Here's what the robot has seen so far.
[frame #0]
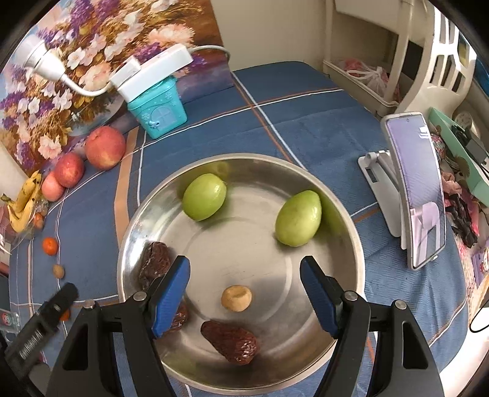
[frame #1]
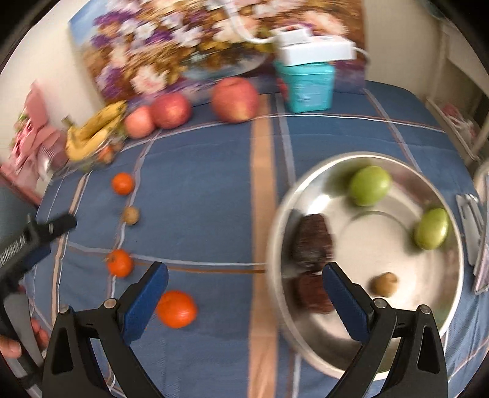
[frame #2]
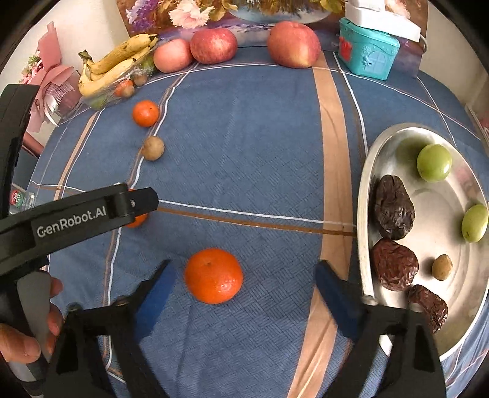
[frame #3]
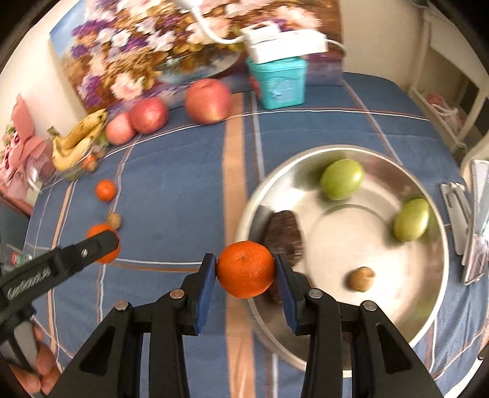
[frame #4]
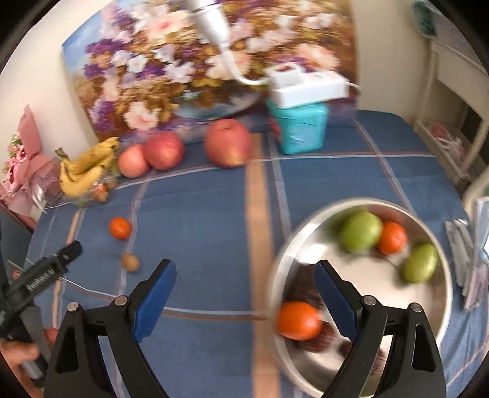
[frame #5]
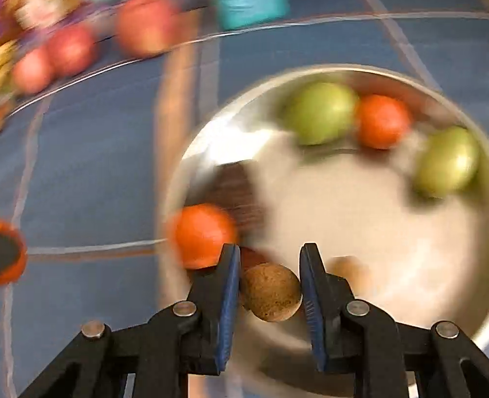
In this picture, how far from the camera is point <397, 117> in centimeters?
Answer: 18.2 cm.
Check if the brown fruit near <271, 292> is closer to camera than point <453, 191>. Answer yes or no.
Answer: Yes.
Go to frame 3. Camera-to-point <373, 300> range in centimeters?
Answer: 14.0 cm.
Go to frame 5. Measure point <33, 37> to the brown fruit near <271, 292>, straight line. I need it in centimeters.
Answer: 49.6 cm.
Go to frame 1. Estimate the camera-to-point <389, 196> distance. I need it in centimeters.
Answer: 17.5 cm.
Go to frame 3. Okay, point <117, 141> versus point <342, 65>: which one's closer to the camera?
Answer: Point <342, 65>.
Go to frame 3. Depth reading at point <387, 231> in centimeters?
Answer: 16.4 cm.
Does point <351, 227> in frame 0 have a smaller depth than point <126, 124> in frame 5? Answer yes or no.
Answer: Yes.
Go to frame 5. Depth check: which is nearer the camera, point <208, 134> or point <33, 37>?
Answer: Point <208, 134>.
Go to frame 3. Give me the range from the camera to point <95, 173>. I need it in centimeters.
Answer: 30.7 cm.
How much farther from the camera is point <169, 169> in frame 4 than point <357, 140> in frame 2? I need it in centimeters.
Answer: 17.9 cm.
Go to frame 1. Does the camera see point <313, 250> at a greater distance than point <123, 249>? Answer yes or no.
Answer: No.
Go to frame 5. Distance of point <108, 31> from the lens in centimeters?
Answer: 35.2 cm.
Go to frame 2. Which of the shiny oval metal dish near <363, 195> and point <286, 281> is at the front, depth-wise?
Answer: The shiny oval metal dish near <363, 195>.
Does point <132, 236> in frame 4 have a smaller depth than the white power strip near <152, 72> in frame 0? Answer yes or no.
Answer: No.
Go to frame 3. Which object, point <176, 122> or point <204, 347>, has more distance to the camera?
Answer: Point <176, 122>.
